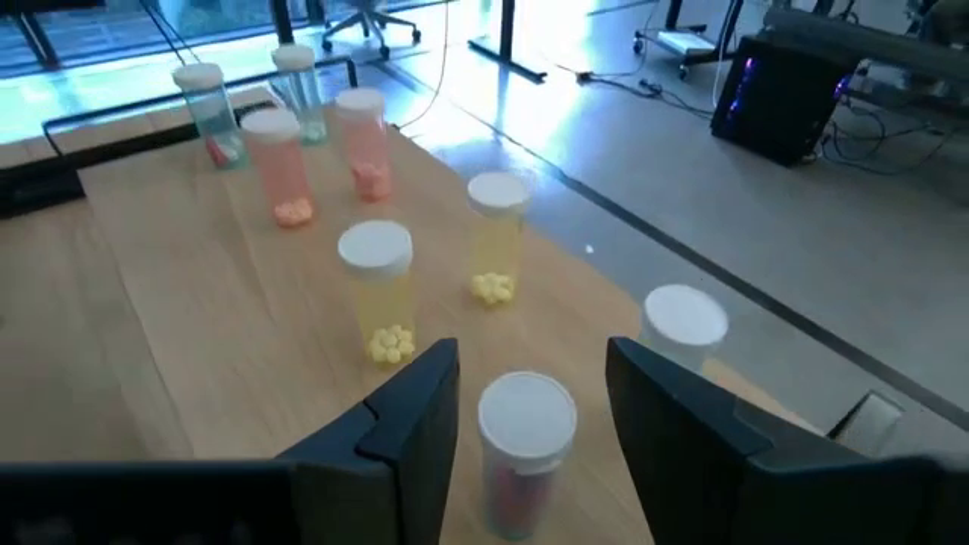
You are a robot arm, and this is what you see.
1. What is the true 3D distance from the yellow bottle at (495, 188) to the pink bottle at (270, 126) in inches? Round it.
5 inches.
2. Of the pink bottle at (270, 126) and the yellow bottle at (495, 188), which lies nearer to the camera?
The yellow bottle.
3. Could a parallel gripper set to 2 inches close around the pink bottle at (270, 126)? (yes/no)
Yes.
